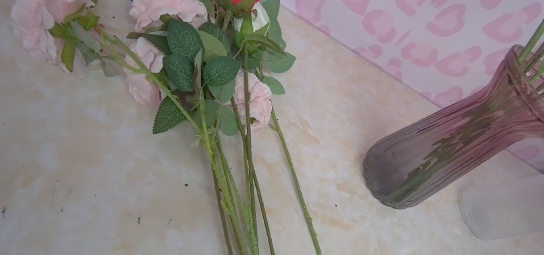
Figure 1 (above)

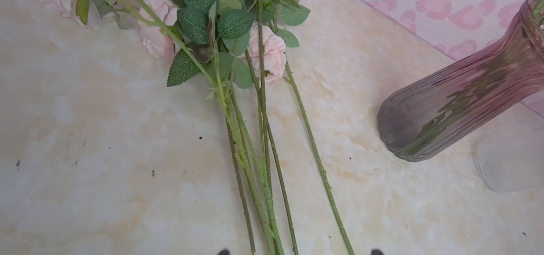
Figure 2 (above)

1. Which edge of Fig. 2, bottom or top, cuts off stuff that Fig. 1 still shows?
top
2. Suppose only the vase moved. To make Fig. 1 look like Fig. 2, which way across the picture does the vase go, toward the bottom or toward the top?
toward the top
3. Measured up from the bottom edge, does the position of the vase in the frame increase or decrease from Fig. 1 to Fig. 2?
increase
